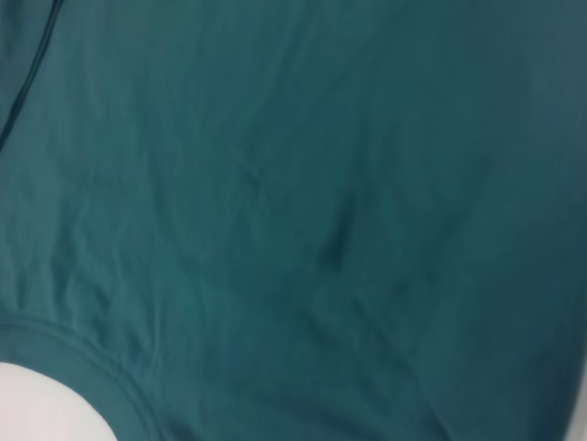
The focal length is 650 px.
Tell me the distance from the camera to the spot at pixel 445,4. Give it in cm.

25.4

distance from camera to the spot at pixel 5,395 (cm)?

38.0

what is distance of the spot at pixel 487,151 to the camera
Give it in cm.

23.6

